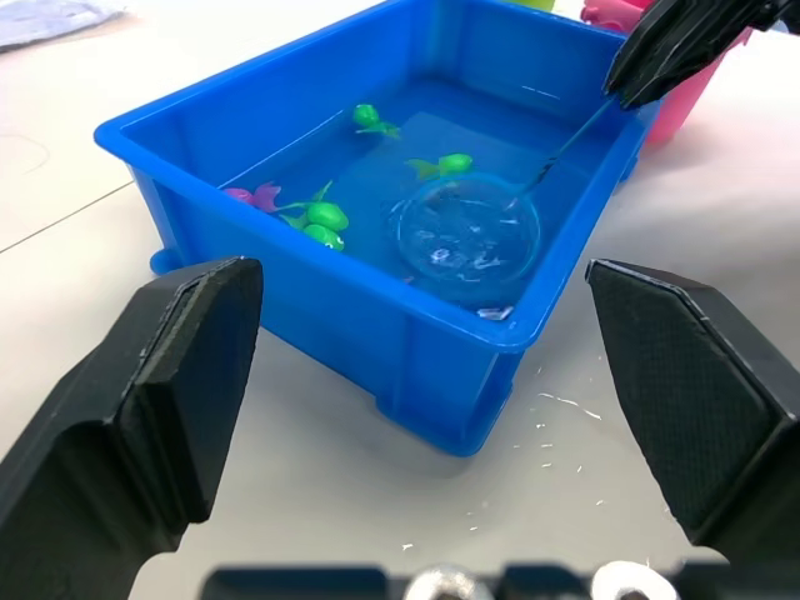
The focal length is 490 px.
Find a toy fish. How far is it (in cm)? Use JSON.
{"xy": [454, 163], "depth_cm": 30.7}
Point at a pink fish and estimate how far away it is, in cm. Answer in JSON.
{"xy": [265, 194], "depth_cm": 26.6}
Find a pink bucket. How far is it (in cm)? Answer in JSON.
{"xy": [620, 19], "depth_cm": 35.3}
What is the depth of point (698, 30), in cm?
21.2
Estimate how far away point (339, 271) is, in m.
0.159
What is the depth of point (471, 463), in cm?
19.5
